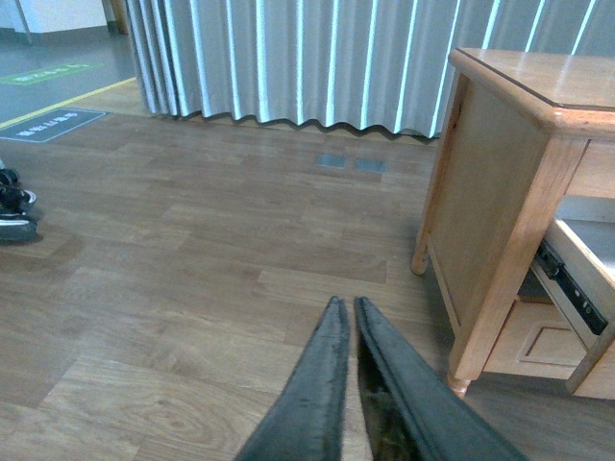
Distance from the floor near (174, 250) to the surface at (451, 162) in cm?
76.4
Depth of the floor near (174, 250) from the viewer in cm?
109.0
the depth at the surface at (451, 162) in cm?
77.7
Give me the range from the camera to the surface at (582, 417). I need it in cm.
67.3
